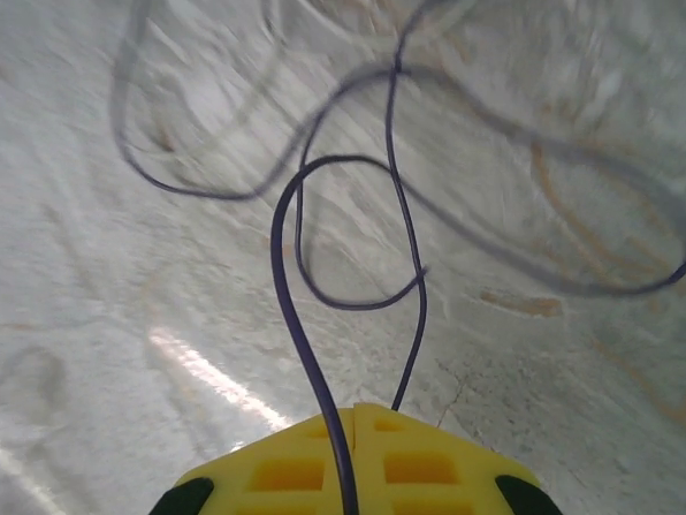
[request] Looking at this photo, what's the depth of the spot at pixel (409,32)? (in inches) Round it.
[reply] It's about 6 inches away.
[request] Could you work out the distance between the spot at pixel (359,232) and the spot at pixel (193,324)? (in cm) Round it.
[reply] Around 7 centimeters, point to point.
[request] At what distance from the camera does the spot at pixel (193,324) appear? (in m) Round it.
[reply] I'd estimate 0.16 meters.
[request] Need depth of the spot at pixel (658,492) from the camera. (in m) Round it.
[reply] Around 0.12 meters.
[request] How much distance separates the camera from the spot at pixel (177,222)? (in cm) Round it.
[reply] I'd estimate 16 centimeters.
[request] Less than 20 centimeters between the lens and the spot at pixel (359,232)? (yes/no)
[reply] yes
